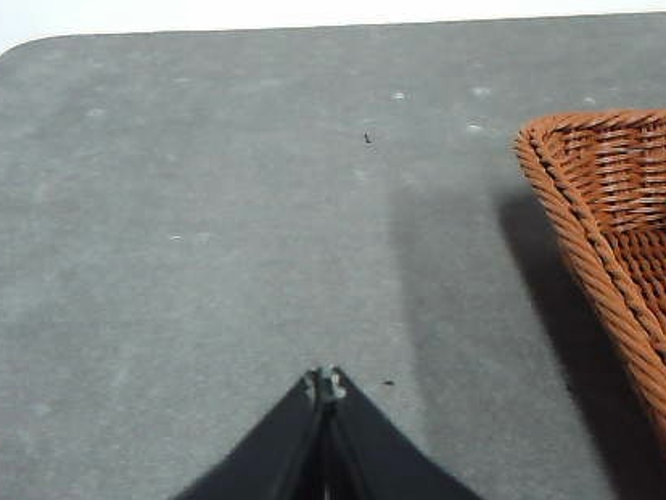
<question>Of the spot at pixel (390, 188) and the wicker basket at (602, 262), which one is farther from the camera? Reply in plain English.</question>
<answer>The spot at pixel (390, 188) is deeper.</answer>
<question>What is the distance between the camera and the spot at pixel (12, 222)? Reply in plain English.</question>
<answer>That's 425mm.</answer>
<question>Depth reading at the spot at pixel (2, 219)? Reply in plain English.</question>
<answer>428mm or so.</answer>
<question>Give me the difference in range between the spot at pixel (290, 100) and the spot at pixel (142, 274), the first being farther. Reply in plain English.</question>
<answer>by 196mm</answer>
